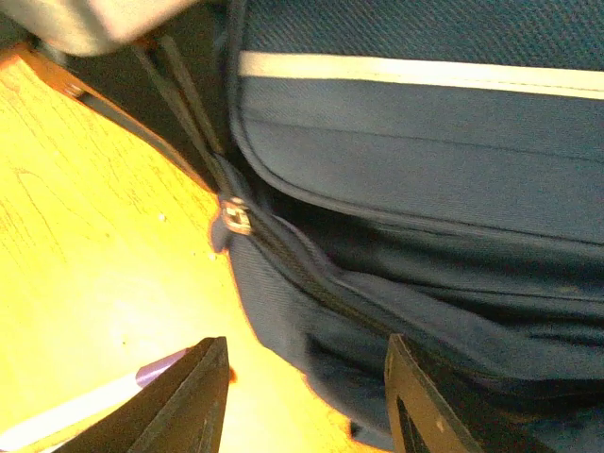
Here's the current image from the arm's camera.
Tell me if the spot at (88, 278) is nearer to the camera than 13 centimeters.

no

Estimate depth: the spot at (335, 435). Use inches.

about 7.4 inches

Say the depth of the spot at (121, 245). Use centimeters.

about 22.8 centimeters

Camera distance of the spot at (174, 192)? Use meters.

about 0.229 meters

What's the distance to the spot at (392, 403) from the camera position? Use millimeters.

about 89 millimeters

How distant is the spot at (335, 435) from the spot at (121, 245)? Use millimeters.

about 165 millimeters

